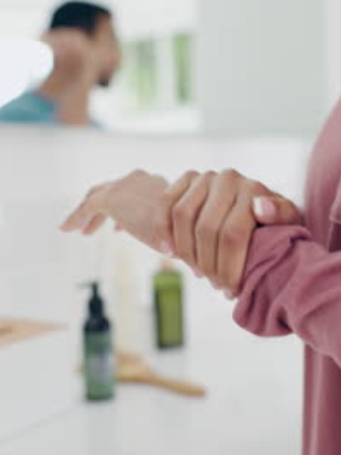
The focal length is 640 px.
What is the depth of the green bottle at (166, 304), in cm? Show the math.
Endpoints: (167, 259), (168, 349)
Real size ≈ 18.0 cm
Apparent size = sqrt((168 - 167)^2 + (349 - 259)^2) = 90 px
Depth = focal length * real size / apparent size = 640 * 18.0 / 90 = 128.0 cm
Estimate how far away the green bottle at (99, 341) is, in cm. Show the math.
Endpoints: (96, 281), (96, 401)
Real size ≈ 18.7 cm
Apparent size = 401 - 281 = 120 px
Depth = focal length * real size / apparent size = 640 * 18.7 / 120 = 99.7 cm
